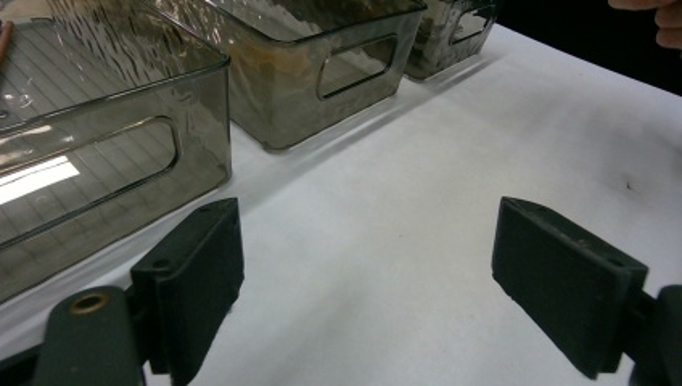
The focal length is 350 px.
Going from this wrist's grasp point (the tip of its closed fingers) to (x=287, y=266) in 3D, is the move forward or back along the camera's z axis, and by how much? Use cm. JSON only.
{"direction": "forward", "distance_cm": 6.4}

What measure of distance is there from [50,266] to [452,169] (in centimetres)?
23.9

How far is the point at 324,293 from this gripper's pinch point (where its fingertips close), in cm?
7.3

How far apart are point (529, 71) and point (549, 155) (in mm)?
177

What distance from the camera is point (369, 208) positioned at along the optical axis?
0.708 feet

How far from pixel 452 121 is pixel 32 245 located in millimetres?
288

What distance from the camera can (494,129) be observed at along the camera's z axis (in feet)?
1.01

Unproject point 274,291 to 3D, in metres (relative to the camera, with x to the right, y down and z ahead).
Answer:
(-0.032, 0.047, 0.167)

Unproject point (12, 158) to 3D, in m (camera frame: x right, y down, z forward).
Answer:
(-0.106, -0.011, 0.112)

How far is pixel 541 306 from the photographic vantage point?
83 millimetres

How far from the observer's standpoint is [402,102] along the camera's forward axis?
0.31m

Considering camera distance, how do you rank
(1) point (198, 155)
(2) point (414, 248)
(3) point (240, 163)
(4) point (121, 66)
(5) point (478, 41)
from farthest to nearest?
1. (5) point (478, 41)
2. (4) point (121, 66)
3. (3) point (240, 163)
4. (2) point (414, 248)
5. (1) point (198, 155)

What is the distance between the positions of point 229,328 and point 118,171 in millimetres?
115

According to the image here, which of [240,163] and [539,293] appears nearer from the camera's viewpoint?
[539,293]

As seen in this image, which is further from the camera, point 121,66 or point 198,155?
point 121,66

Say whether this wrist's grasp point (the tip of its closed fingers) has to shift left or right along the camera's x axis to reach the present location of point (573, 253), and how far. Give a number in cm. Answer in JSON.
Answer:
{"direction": "right", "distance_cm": 3.9}

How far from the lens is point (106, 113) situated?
12.7 centimetres

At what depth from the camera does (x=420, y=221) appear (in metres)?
0.22

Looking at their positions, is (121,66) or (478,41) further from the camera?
(478,41)

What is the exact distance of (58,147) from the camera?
0.397ft

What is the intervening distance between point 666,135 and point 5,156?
516 mm

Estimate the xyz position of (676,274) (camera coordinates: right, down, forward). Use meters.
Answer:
(0.215, 0.052, 0.222)

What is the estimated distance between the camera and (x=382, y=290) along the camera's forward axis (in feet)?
0.58

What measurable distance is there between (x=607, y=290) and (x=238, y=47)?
20.0 cm

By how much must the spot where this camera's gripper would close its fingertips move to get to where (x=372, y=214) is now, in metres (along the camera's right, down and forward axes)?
(0.010, 0.005, 0.099)

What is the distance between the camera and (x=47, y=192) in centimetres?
18.0

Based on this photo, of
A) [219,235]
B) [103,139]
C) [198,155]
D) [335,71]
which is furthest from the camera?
[335,71]
